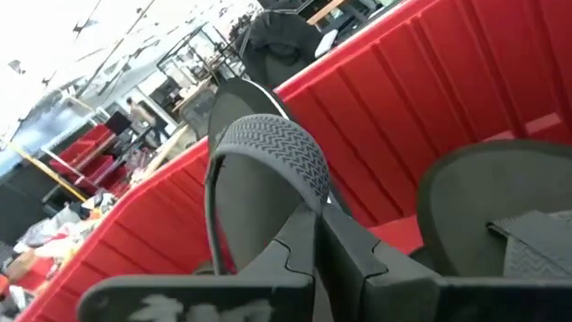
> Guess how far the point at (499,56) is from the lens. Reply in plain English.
I'd estimate 19.8 cm.
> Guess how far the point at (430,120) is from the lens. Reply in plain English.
I'd estimate 23.4 cm.
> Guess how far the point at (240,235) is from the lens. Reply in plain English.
I'd estimate 18.0 cm.
